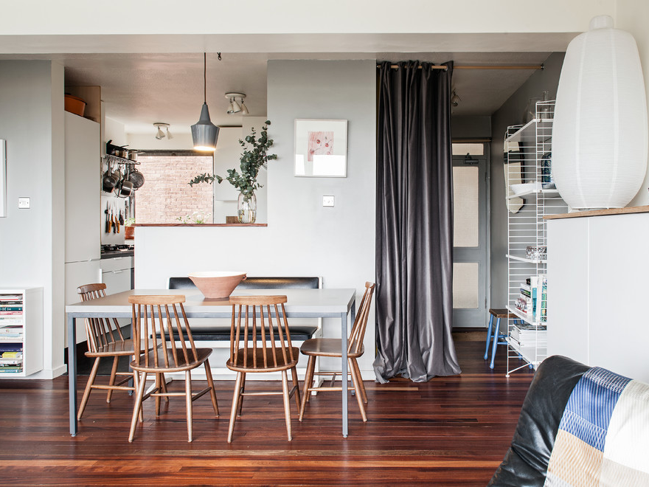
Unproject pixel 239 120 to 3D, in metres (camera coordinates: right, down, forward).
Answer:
(-1.14, -1.64, 6.65)

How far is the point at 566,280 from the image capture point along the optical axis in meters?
2.31

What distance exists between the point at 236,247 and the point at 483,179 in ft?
10.6

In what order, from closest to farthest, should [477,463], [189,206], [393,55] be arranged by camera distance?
[477,463] → [393,55] → [189,206]

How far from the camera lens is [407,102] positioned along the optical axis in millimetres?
4031

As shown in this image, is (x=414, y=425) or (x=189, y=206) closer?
(x=414, y=425)

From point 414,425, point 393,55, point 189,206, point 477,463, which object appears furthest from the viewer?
point 189,206

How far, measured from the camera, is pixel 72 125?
4523mm

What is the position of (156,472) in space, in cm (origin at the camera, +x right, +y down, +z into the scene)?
(-80, 109, 239)

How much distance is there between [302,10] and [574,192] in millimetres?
1866

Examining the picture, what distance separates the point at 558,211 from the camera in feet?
12.7

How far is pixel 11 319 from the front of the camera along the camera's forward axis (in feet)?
12.9

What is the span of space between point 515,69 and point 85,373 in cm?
447

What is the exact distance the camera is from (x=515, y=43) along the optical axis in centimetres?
305

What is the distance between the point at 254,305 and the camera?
103 inches

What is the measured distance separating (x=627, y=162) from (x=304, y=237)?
2370 mm

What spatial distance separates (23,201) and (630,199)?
4.35 m

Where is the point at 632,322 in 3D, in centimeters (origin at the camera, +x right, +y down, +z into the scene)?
(109, 28, 171)

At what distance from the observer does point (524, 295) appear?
371 centimetres

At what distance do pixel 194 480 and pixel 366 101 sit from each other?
293 centimetres

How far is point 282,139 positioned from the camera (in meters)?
3.98

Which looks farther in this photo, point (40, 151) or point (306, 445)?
point (40, 151)

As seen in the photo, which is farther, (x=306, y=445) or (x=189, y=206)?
(x=189, y=206)
